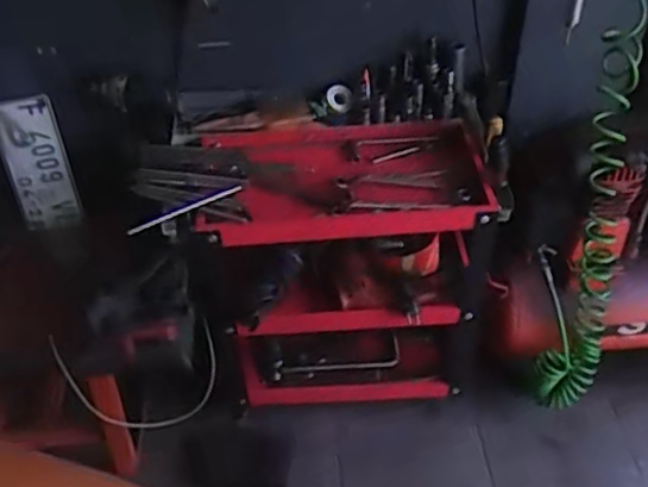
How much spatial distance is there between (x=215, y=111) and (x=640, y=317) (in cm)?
90.9

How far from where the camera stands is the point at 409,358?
148.5cm

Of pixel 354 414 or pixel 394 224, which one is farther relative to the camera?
pixel 354 414

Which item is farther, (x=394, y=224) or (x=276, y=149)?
(x=276, y=149)

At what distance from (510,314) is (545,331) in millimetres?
72

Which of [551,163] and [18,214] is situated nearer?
[551,163]

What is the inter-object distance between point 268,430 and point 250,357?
0.154 metres

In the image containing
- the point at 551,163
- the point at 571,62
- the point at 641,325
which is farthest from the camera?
the point at 641,325

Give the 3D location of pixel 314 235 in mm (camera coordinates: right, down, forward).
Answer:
(-15, -14, 1176)

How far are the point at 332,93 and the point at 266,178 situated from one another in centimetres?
20.7

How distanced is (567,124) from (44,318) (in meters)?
0.960

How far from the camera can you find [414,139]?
1.334 metres

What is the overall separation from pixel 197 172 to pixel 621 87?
0.744m

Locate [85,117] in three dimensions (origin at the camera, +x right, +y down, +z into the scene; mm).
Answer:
(-444, -234, 1339)

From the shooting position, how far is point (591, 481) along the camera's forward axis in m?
1.350

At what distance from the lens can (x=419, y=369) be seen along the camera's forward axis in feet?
4.836

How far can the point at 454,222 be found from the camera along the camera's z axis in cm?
116.5

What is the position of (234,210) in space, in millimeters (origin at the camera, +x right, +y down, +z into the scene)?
(-142, -53, 1144)

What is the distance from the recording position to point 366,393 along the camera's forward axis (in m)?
1.466

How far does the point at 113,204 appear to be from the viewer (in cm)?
142.5

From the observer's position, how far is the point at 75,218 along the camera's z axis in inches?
58.01

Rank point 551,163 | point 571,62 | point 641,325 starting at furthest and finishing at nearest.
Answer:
point 641,325
point 551,163
point 571,62

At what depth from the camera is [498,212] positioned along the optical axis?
3.747 feet
